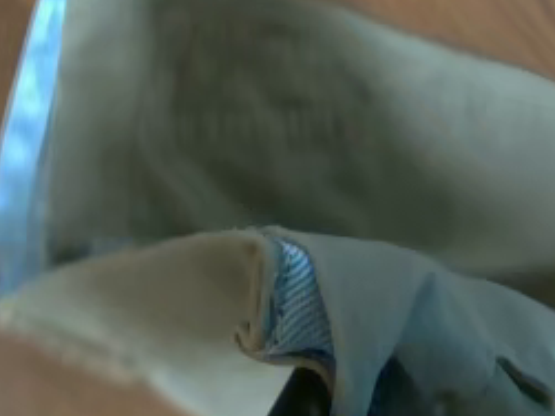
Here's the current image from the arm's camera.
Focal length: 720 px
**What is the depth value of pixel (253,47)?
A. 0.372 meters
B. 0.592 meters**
A

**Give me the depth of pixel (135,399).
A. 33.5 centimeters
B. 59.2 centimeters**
A

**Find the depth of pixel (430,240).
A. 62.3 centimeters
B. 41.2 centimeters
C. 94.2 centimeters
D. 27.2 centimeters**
B

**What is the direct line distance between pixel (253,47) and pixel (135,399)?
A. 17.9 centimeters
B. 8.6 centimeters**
A

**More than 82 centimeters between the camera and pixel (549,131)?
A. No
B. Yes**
A

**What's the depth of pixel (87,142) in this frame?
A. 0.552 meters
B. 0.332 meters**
B

